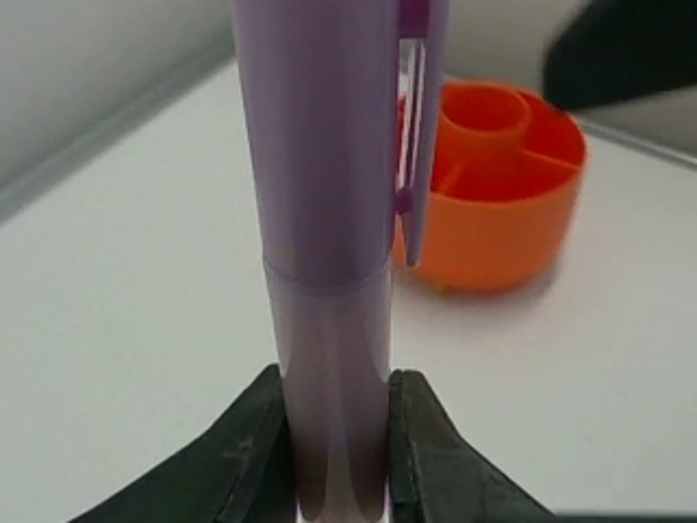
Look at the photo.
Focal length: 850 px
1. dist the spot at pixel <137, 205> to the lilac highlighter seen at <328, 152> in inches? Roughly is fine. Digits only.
25
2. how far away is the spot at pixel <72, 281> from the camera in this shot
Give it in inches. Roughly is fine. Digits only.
24
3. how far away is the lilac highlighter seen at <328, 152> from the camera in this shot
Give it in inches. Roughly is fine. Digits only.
3
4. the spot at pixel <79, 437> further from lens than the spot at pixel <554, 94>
Yes
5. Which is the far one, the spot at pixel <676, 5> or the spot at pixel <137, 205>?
spot at pixel <137, 205>
